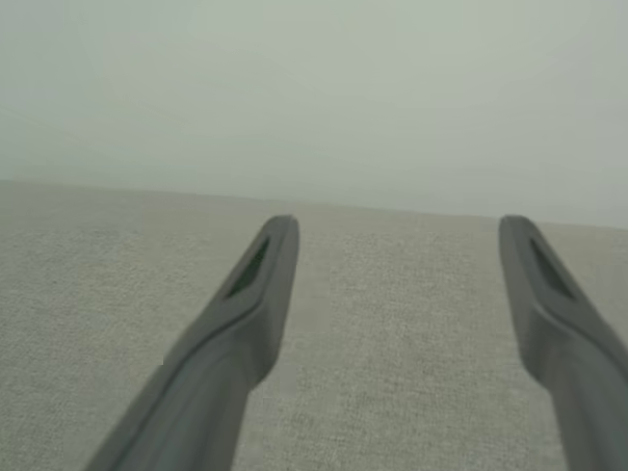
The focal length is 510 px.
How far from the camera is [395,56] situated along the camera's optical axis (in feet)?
1.877

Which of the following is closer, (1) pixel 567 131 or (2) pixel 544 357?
(2) pixel 544 357

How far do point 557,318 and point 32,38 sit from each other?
0.800 meters

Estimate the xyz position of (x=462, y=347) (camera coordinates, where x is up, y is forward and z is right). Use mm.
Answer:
(-71, 320, 94)

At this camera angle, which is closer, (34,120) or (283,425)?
(283,425)

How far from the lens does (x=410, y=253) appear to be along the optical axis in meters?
0.417

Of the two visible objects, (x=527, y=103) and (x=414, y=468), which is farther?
(x=527, y=103)

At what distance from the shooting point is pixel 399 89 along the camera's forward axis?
59.0 centimetres

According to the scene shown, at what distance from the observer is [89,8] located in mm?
661

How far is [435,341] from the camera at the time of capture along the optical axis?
32.7cm

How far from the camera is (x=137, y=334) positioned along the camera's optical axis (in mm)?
360

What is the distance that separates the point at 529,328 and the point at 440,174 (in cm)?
57.1

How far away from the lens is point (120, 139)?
74.8 cm

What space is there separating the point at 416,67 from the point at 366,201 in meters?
0.192

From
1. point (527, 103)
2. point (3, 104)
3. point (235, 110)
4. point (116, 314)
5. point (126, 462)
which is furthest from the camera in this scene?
point (3, 104)

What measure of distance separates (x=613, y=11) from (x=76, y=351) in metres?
0.568

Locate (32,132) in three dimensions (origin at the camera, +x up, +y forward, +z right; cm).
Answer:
(15.1, 79.0, -40.3)

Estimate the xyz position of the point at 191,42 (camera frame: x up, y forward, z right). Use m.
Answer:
(0.239, 0.640, -0.149)

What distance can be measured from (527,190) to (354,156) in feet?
0.738

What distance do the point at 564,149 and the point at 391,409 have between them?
42.6 cm

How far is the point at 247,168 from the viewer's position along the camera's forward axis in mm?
710

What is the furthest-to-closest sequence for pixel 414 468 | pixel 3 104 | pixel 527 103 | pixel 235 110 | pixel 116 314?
pixel 3 104 → pixel 235 110 → pixel 527 103 → pixel 116 314 → pixel 414 468

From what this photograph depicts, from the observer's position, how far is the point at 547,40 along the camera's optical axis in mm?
511
